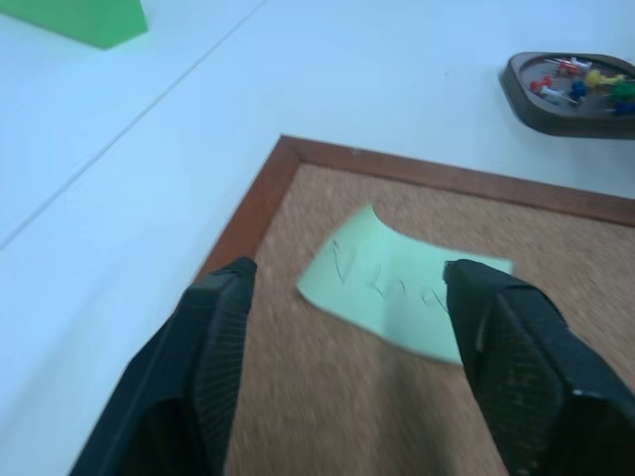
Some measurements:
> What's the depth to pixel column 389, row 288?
152 mm
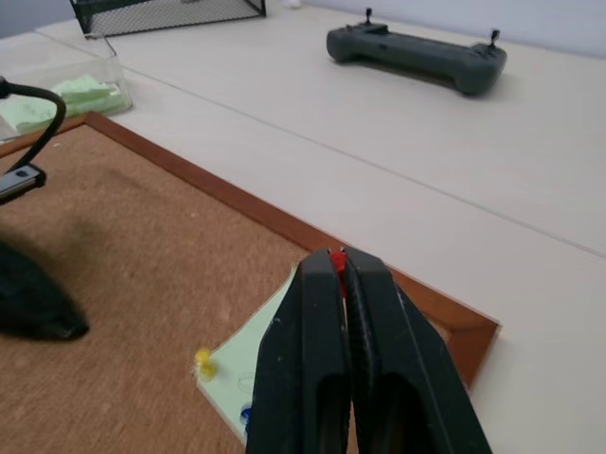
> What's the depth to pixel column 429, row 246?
239 mm
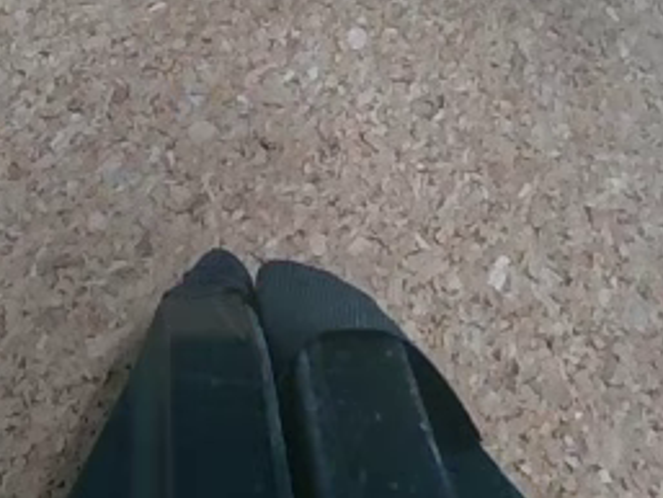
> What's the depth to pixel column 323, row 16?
132 mm
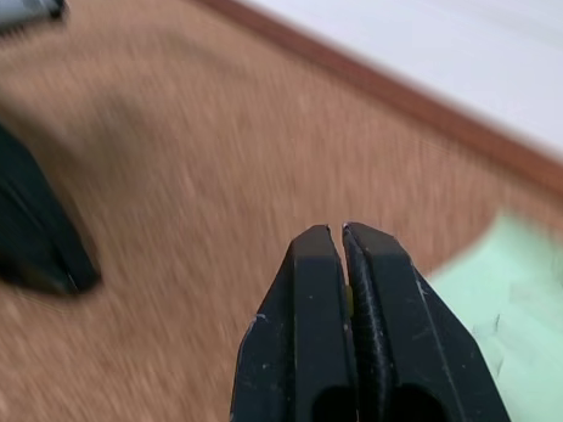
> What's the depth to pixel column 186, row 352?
117 mm
